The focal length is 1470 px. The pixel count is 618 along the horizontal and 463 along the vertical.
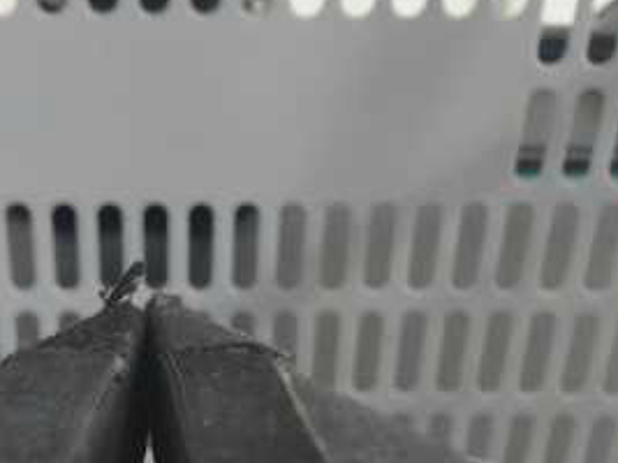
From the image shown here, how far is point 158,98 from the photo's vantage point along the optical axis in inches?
18.34

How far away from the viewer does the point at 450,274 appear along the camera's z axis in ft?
1.728

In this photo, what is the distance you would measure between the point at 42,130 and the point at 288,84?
80 millimetres

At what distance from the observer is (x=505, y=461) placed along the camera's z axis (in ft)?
1.904

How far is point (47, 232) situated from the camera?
491 millimetres

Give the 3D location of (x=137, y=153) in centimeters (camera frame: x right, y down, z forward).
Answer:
(-5.6, -2.5, 47.7)

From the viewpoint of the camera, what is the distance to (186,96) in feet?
1.530

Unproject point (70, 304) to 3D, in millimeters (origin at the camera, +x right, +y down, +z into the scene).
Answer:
(-83, 25, 510)

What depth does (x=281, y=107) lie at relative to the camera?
47.3cm

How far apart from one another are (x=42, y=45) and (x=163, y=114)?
4.5 cm

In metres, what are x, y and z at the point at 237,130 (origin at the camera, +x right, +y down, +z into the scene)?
(-0.023, -0.033, 0.477)

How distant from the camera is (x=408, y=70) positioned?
471 millimetres

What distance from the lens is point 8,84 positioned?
45.6 cm

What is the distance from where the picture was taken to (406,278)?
527 mm
